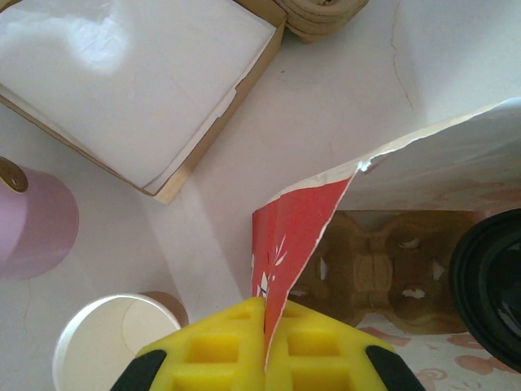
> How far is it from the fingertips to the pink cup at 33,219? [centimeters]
Roughly 23.5 cm.
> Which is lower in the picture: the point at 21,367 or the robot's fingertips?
The point at 21,367.
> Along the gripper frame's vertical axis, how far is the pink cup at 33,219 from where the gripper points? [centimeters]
Down: 5.2 cm.
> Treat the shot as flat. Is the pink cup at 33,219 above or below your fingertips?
Above.
